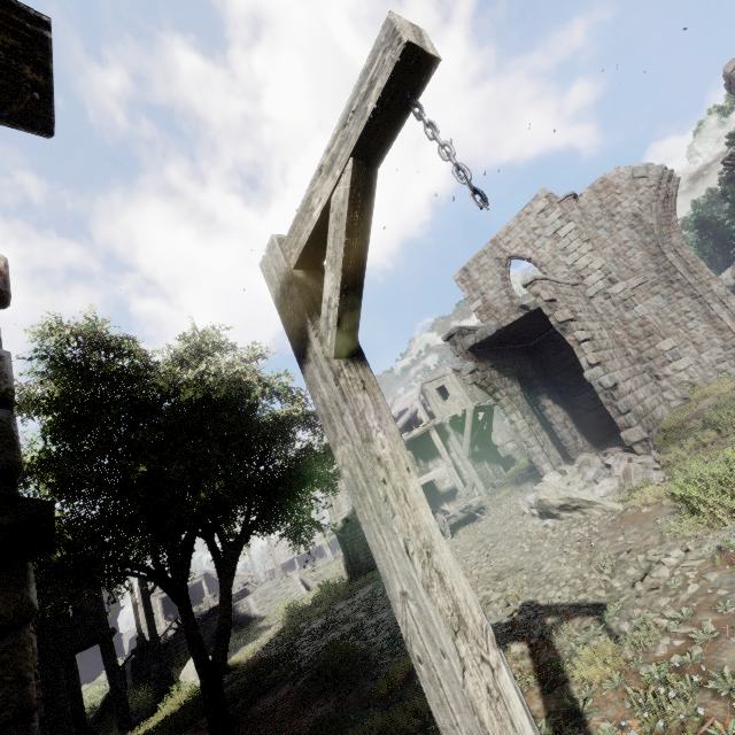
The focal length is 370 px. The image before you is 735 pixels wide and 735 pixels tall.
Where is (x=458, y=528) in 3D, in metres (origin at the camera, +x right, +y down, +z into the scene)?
(4.06, 7.18, 16.36)

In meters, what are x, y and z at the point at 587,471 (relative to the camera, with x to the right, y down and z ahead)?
(6.14, 2.90, 10.27)

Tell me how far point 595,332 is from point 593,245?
15.3ft

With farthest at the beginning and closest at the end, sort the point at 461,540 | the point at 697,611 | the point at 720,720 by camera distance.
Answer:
1. the point at 461,540
2. the point at 697,611
3. the point at 720,720

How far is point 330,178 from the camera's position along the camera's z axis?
1.82m

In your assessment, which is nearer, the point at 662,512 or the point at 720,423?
the point at 662,512

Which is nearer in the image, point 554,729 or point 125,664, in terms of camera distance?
point 554,729

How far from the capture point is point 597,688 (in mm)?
4227

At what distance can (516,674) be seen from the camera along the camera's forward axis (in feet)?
16.2

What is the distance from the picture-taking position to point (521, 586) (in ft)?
24.5

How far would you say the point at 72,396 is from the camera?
27.0ft

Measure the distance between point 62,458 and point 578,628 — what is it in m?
10.3

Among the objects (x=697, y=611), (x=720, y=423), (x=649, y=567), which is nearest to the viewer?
(x=697, y=611)

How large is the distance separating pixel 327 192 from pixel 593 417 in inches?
701

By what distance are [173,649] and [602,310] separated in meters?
32.7

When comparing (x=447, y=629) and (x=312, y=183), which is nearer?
(x=447, y=629)

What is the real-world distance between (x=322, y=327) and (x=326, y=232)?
536 millimetres

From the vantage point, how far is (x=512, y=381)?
14820 millimetres

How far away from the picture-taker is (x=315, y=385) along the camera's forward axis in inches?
83.3

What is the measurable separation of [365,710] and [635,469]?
8096 millimetres

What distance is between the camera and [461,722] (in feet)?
4.99

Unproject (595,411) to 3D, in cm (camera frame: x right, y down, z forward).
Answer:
(996, 193, 1606)

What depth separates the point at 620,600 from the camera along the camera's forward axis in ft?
17.8
